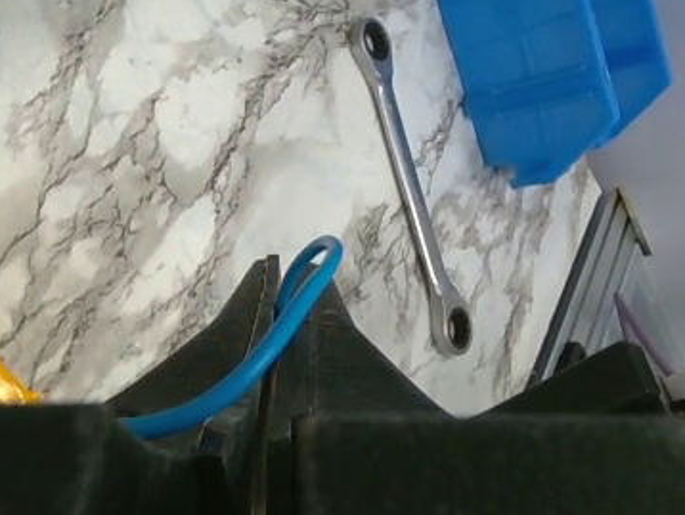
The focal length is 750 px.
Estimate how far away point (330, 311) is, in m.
0.114
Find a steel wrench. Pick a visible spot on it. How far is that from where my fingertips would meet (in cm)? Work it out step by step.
Where the fingertips would meet: pixel (292, 282), depth ~ 14.9 cm
Steel wrench: pixel (368, 35), depth ~ 49.9 cm
Forward = object depth - fingertip depth = 49.9 - 14.9 = 35.0 cm
Right of the fingertips ~ 3.5 cm
Down from the fingertips ~ -12.0 cm
Total distance = sqrt(forward**2 + right**2 + down**2) = sqrt(35.0**2 + 3.5**2 + (-12.0)**2) = 37.2 cm
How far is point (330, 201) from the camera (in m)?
0.446
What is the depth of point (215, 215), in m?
0.378
